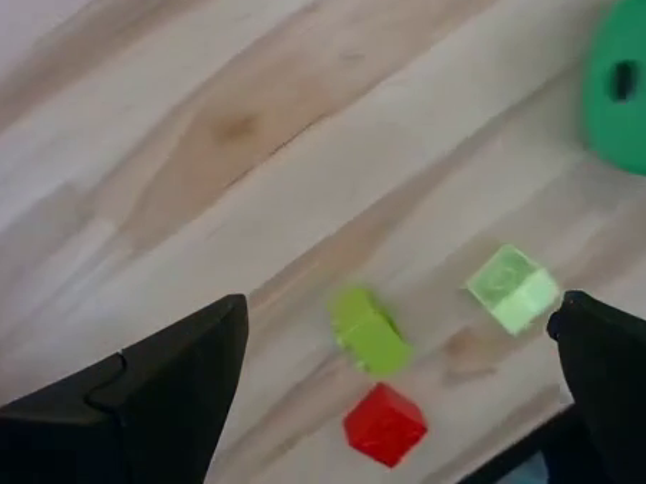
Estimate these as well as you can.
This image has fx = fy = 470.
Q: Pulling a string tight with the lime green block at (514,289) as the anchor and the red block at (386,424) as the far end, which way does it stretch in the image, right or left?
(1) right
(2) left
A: (2) left
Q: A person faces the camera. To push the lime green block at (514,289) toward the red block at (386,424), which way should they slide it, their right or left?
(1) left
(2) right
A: (2) right
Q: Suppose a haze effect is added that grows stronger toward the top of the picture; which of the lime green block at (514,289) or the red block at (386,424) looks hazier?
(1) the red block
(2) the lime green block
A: (2) the lime green block
